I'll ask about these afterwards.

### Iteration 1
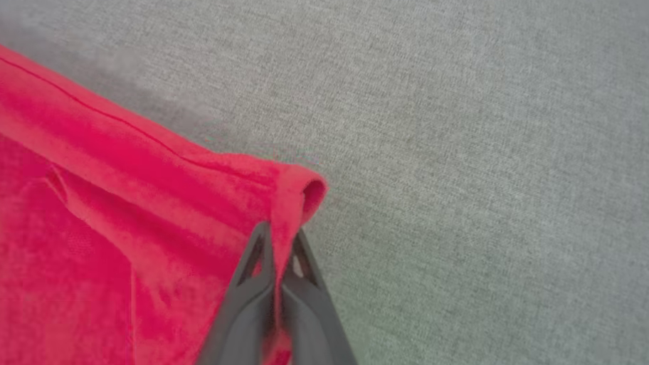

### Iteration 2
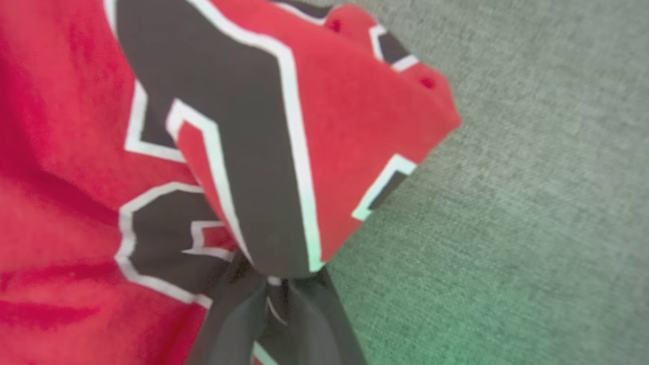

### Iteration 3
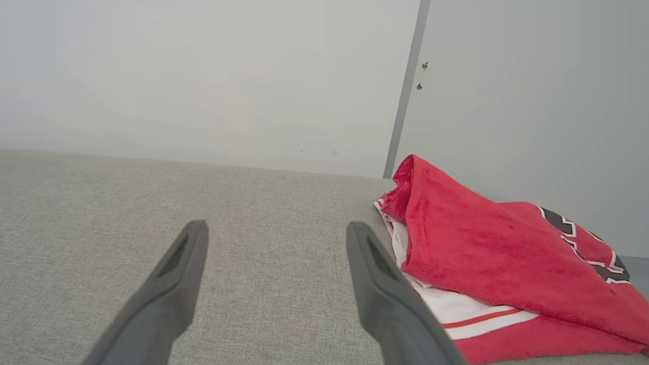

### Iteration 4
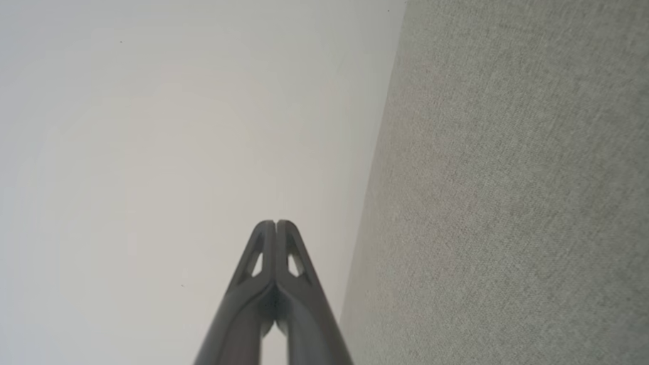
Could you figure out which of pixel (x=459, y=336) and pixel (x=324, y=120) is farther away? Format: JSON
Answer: {"estimate": "pixel (x=324, y=120)"}
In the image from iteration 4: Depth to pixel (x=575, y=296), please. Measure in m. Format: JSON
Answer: {"estimate_m": 0.162}
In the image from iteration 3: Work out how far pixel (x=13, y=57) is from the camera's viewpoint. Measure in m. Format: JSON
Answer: {"estimate_m": 0.535}
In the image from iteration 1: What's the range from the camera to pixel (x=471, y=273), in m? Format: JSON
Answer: {"estimate_m": 0.159}
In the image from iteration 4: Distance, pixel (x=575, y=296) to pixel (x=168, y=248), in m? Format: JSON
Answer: {"estimate_m": 0.668}
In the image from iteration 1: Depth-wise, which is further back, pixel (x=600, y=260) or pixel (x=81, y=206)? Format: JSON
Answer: {"estimate": "pixel (x=600, y=260)"}
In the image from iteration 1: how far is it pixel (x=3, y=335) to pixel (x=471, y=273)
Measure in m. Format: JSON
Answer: {"estimate_m": 0.200}
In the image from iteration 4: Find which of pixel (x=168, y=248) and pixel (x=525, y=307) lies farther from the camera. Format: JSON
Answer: {"estimate": "pixel (x=168, y=248)"}
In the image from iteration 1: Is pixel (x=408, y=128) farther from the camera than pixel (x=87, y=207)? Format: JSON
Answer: {"estimate": true}
